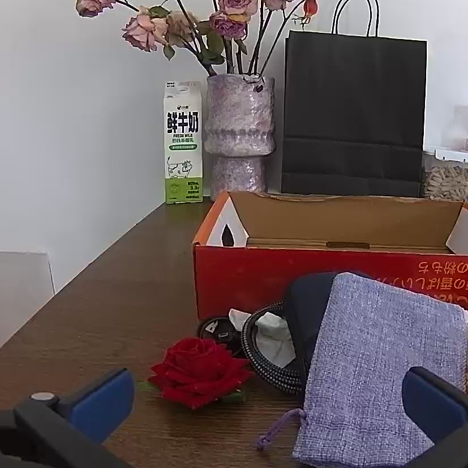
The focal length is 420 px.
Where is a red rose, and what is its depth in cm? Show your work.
Pixel: (201, 376)
Opposite edges: (167, 349), (227, 396)
Apparent size = sqrt((227 - 167)**2 + (396 - 349)**2) = 76 px
Physical size ~ 4.7 cm
Depth = focal length * physical size / apparent size = 420 * 4.7 / 76 = 26.0 cm
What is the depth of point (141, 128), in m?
0.845
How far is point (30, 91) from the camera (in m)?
0.821
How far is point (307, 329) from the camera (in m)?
0.273
